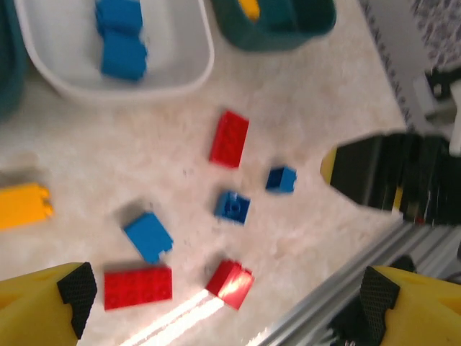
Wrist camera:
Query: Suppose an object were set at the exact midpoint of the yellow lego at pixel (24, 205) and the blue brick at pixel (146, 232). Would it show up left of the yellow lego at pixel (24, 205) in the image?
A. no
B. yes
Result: A
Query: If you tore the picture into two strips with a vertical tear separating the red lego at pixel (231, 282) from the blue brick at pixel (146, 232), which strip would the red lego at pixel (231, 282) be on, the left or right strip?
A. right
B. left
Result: A
